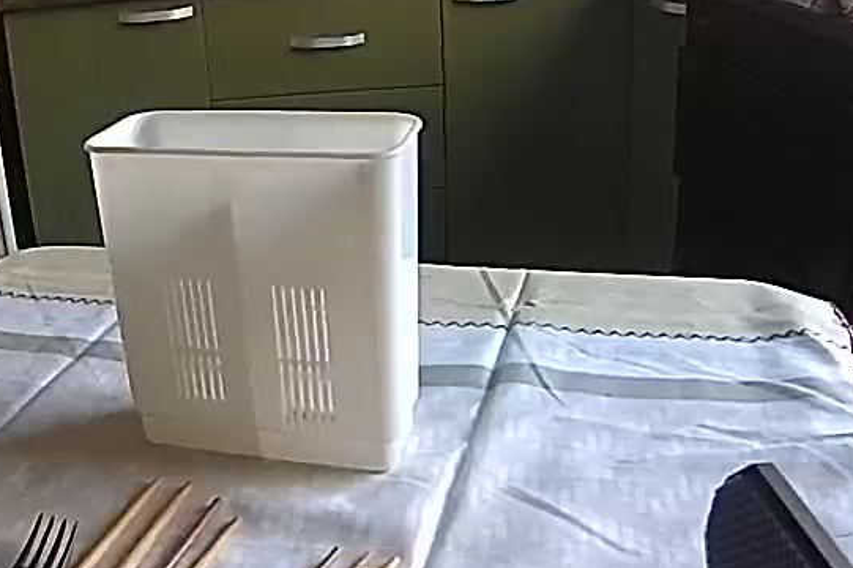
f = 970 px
1. Please say which way the white bin at 257,232 must be moved horizontally for it to be centred in this photo.
Right.
2. Is the white bin at 257,232 wider than 30cm across? Reply YES or NO.
NO.
